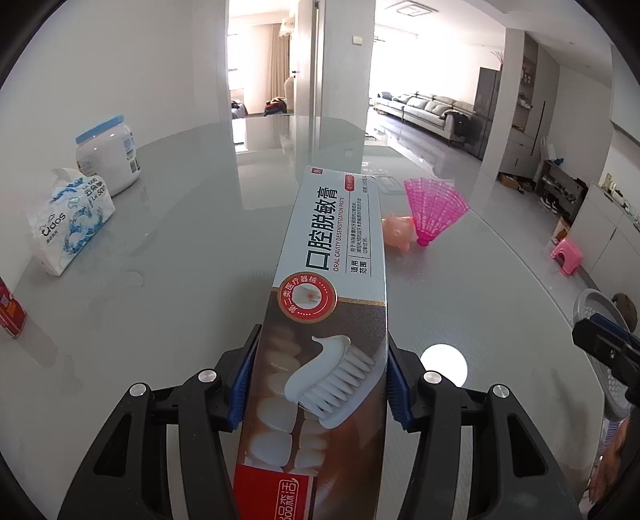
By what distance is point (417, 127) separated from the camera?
14.801 ft

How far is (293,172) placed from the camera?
15.42 inches

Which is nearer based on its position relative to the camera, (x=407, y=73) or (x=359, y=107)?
(x=359, y=107)

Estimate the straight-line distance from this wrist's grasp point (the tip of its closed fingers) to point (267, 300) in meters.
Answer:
0.083

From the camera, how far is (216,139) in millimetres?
586

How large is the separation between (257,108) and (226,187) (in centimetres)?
572.8

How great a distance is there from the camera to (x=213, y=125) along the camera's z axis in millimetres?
761

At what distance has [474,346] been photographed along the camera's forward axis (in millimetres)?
169

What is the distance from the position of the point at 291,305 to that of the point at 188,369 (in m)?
0.115

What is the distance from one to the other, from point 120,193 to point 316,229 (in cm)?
49.3

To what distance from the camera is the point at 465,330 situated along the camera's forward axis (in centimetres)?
18.1

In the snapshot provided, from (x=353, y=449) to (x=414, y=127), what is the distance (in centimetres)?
575.2

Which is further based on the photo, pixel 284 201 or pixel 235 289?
pixel 284 201

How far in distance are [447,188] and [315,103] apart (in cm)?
220.7

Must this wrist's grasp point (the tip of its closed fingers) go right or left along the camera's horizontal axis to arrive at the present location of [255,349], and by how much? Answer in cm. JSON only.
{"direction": "left", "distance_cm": 2.7}

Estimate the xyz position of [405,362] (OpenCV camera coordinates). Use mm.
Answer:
(33, 37, 86)

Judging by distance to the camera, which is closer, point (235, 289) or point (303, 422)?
point (303, 422)

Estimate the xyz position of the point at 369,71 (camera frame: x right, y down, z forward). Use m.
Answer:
(0.426, -1.707, 1.594)

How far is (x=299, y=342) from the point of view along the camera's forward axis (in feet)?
0.301

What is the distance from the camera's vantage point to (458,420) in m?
0.053

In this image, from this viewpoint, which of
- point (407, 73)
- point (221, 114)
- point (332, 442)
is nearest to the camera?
point (332, 442)

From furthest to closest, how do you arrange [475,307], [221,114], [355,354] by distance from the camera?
[221,114] → [475,307] → [355,354]

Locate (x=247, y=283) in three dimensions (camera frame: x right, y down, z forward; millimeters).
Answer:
(-65, 14, 213)

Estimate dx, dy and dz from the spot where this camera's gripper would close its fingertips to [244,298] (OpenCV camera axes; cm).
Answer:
(-6.4, -0.9, 7.0)

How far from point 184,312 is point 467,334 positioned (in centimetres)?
24.3

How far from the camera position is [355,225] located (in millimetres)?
131

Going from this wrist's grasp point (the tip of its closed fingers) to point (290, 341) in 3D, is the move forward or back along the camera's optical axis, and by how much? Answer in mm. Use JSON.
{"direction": "back", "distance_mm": 39}
